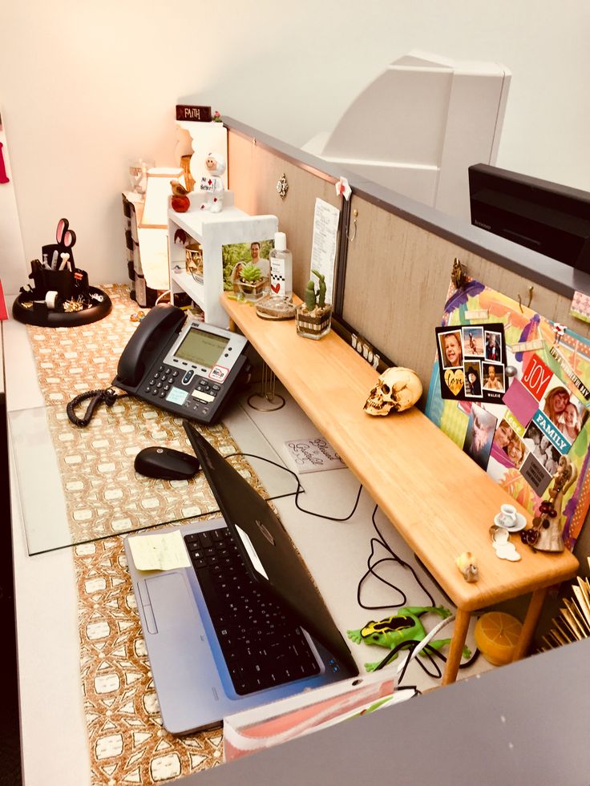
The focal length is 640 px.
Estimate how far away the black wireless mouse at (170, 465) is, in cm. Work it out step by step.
Edges: (134, 460), (199, 468)
Real size across the line of sight ≈ 13.6 cm
Size in the image = √((199 − 134)² + (468 − 460)²) = 65 px
Distance = focal length × real size / size in the image = 640 × 13.6 / 65 = 133.9 cm
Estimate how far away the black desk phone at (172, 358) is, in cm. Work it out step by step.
Edges: (126, 344), (234, 392)
Real size across the line of sight ≈ 28.9 cm
Size in the image = √((234 − 126)² + (392 − 344)²) = 118 px
Distance = focal length × real size / size in the image = 640 × 28.9 / 118 = 156.7 cm
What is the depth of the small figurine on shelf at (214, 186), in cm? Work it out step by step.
Edges: (213, 154), (211, 211)
Real size across the line of sight ≈ 15.3 cm
Size in the image = √((213 − 211)² + (211 − 154)²) = 57 px
Distance = focal length × real size / size in the image = 640 × 15.3 / 57 = 171.8 cm
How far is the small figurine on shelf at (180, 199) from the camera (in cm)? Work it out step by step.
Edges: (178, 181), (178, 213)
Real size across the line of sight ≈ 8.6 cm
Size in the image = 213 − 181 = 32 px
Distance = focal length × real size / size in the image = 640 × 8.6 / 32 = 172.0 cm
